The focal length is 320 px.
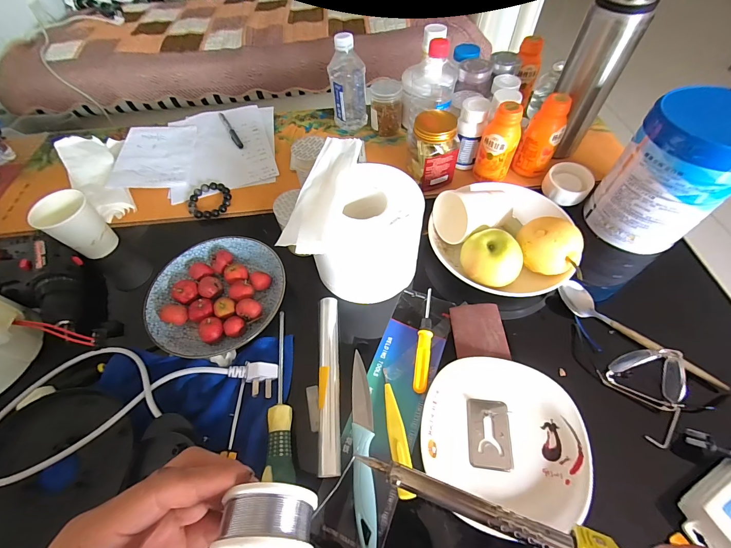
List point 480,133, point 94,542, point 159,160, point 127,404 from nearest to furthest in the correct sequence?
point 94,542 → point 127,404 → point 480,133 → point 159,160

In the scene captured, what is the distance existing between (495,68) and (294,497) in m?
0.65

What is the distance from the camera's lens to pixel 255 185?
56.9cm

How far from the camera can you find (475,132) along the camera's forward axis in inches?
19.80

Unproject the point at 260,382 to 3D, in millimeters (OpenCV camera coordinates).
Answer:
(-121, 125, 373)

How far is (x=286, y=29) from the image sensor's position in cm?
105.3

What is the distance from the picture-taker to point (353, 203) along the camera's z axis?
1.226 ft

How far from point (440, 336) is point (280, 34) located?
1.11 m

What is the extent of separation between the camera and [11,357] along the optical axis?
38.4cm

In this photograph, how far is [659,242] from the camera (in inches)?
17.83

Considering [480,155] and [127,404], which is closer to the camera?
[127,404]

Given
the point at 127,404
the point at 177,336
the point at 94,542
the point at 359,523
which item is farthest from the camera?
the point at 177,336

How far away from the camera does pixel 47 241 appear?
461 mm

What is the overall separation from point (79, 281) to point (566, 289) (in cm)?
65.3

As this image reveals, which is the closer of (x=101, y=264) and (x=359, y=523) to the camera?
(x=359, y=523)

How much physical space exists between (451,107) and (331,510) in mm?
603

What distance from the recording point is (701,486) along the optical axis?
303mm

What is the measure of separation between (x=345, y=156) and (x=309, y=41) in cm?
87.6

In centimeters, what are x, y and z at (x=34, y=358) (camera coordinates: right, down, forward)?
(-42.2, 10.8, 41.4)

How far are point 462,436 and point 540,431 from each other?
84 mm

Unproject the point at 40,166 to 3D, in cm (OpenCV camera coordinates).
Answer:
(-61.3, -20.4, 61.2)

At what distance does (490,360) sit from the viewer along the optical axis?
1.257 feet

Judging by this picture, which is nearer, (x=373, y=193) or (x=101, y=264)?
(x=373, y=193)
